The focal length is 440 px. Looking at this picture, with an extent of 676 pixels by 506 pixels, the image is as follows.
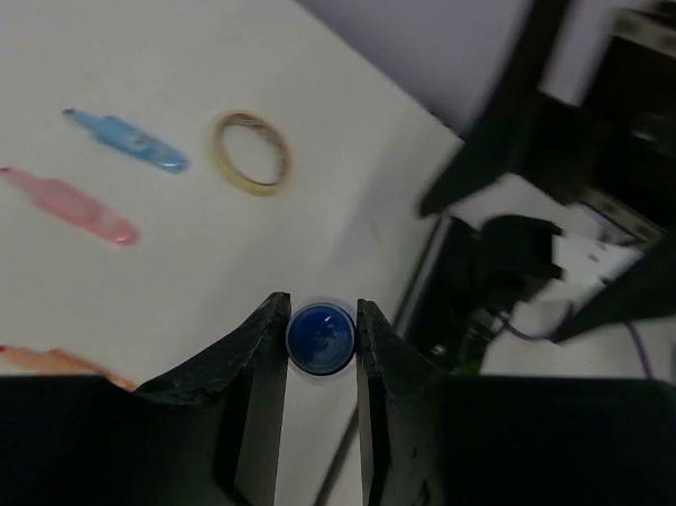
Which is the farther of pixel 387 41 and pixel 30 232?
pixel 387 41

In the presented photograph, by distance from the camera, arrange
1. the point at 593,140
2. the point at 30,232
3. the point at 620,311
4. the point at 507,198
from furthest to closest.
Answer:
the point at 507,198 > the point at 30,232 > the point at 593,140 > the point at 620,311

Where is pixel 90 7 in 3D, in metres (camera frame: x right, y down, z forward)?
(-0.258, -0.256, 0.458)

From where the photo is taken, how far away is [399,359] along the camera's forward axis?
3.57 inches

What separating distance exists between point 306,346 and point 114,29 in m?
0.492

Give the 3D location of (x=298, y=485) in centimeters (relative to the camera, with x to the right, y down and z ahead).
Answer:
(-3.5, 20.9, 39.1)

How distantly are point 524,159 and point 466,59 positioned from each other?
0.428m

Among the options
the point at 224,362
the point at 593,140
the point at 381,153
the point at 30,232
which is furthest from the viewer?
the point at 381,153

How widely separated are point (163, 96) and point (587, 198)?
412 mm

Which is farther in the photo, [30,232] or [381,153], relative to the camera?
[381,153]

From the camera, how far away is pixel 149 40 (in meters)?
0.476

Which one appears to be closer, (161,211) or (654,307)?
(654,307)

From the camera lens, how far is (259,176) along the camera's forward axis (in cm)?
48.1

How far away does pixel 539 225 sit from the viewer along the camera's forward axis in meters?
0.434

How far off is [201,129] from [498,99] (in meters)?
0.340

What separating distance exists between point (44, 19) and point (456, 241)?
50.5 cm

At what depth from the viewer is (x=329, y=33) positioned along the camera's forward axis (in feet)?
1.991

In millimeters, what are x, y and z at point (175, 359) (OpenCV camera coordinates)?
(-141, 93, 381)

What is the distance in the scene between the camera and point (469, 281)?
1.588 ft

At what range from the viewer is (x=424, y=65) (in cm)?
64.6

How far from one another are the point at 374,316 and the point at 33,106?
0.426 meters

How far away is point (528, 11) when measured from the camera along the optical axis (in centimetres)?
20.5

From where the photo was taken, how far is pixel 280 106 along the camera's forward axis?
52.6 cm
